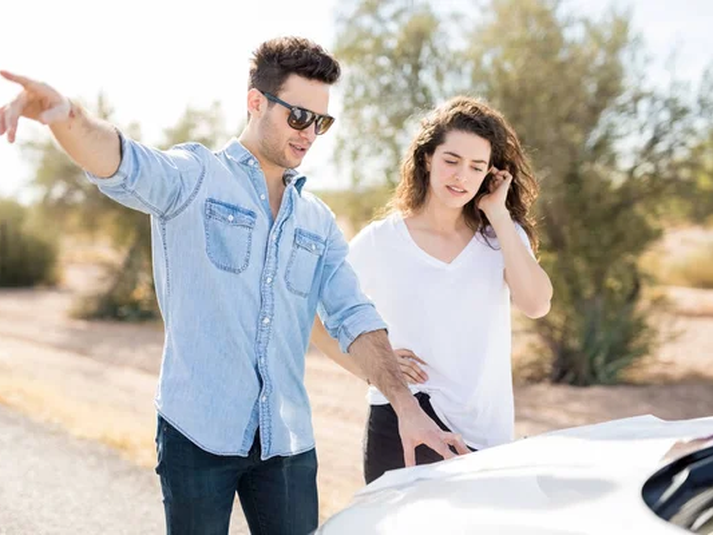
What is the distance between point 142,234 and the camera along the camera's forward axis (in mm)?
17328

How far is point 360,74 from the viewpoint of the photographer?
1120 cm

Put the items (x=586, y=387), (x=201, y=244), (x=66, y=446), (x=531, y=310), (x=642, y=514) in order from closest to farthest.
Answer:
(x=642, y=514) → (x=201, y=244) → (x=531, y=310) → (x=66, y=446) → (x=586, y=387)

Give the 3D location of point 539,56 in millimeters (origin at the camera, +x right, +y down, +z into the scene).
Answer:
(2122, -2439, 10406)

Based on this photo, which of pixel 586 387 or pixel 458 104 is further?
pixel 586 387

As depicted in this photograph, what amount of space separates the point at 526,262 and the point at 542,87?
7.45 m

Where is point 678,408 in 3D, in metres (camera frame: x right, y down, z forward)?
(3.35, 1.47, 9.33)

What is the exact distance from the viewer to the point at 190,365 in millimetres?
2521

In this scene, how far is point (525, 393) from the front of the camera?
999 cm

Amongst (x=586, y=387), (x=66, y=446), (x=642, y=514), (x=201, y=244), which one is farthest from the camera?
(x=586, y=387)

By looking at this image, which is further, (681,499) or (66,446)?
(66,446)

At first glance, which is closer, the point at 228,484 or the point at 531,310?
the point at 228,484

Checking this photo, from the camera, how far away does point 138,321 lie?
16.7 metres

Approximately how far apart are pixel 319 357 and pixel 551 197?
451cm

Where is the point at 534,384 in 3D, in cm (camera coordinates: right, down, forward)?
(206, 136, 1043)

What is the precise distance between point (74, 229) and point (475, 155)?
54.1 ft

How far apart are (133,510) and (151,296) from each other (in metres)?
12.5

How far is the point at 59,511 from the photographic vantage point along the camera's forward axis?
5022 mm

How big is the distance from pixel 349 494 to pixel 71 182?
13.7m

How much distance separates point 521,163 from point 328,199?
28.6 feet

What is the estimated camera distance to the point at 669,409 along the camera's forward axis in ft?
30.4

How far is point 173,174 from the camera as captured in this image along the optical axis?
2.45 metres

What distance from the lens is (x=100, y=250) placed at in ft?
118
